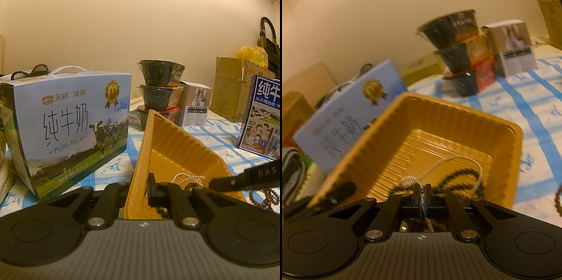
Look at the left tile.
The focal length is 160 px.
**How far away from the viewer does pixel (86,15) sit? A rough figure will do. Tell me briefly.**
84 centimeters.

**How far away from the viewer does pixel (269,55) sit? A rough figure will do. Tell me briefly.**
115 centimeters.

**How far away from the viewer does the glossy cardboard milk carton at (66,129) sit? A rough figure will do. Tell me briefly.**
24 centimeters.

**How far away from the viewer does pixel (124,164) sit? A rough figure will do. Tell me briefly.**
38 centimeters.

